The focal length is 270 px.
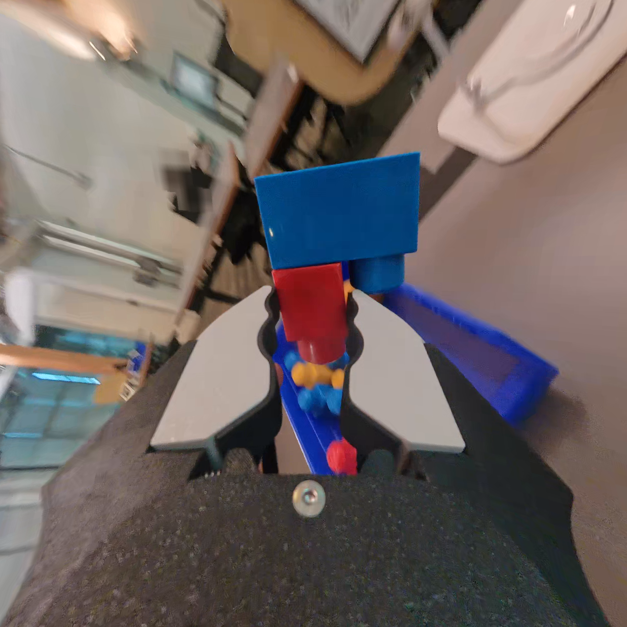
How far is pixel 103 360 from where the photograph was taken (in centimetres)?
376.8

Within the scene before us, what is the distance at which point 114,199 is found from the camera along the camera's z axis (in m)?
4.07

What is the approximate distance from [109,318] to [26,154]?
8.453ft

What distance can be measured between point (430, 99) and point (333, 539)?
55.5cm

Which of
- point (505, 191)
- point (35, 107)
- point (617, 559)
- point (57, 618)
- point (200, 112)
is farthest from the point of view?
point (200, 112)

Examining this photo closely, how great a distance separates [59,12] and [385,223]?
5829mm

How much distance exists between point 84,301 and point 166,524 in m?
5.95

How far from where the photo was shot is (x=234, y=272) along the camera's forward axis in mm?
3988

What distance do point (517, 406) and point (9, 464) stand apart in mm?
6870

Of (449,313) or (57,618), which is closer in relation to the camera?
(57,618)

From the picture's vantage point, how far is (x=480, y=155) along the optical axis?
32.3 cm

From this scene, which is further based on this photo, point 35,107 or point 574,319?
point 35,107

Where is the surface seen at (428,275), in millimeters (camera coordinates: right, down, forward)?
(148, -49, 346)

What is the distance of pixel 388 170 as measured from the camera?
101mm

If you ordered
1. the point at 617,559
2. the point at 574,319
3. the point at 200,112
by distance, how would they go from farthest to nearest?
the point at 200,112
the point at 574,319
the point at 617,559

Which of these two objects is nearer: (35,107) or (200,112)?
(35,107)

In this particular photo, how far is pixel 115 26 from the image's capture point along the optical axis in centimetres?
447.8

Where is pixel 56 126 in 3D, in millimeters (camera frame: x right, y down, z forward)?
(-3197, -2336, 3367)

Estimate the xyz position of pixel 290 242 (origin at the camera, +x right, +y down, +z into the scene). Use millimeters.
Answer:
(-9, -30, 115)

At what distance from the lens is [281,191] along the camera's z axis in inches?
4.19

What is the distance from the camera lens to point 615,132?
22.7 cm

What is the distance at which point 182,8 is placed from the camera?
4.59 m

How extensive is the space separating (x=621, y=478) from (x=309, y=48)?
0.42m
